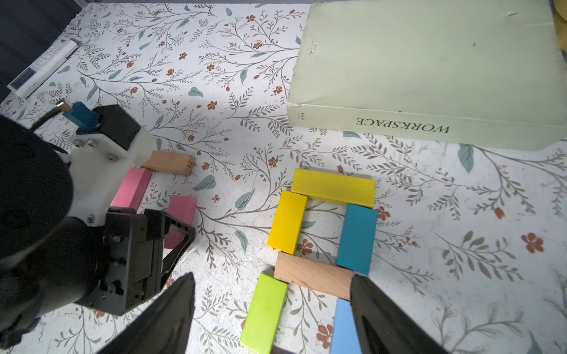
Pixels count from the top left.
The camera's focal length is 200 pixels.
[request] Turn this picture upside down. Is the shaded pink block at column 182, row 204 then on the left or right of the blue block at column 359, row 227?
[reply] right
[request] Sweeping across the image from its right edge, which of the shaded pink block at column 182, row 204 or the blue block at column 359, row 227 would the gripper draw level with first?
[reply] the blue block
